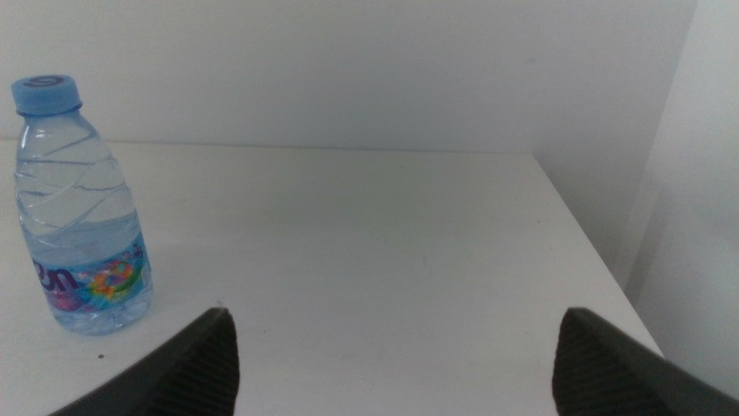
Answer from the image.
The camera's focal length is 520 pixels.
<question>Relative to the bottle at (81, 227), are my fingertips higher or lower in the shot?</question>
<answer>Lower</answer>
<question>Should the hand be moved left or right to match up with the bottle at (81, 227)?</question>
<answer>Left</answer>
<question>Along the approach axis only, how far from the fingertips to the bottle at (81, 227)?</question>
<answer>0.185m</answer>
